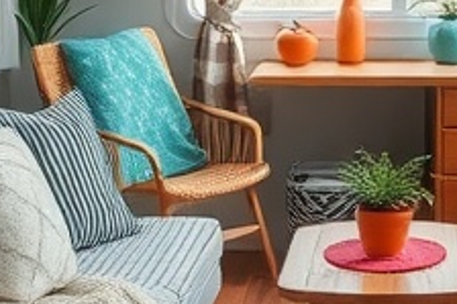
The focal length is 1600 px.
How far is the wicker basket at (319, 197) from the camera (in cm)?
591.8
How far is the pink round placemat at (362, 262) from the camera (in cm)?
449.6
